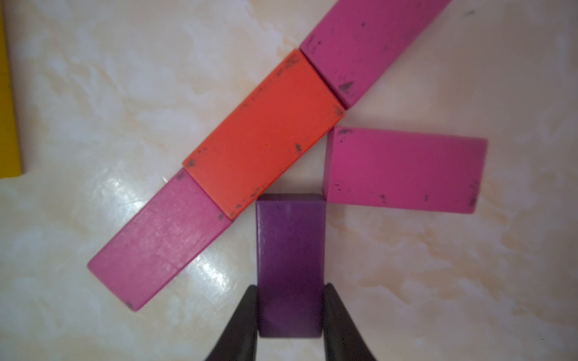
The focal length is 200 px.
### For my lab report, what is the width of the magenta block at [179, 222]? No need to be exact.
3 centimeters.

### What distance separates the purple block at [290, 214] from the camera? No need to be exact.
8 centimeters.

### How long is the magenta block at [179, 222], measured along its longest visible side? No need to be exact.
6 centimeters.

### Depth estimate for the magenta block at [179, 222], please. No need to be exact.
8 centimeters.

